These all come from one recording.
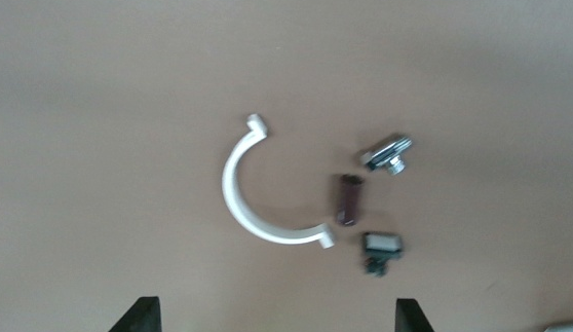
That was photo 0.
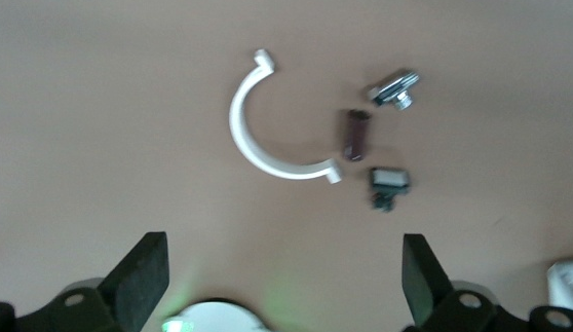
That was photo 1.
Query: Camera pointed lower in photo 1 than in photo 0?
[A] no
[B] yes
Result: [B] yes
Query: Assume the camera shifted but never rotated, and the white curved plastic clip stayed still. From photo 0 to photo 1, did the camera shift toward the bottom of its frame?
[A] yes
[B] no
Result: [A] yes
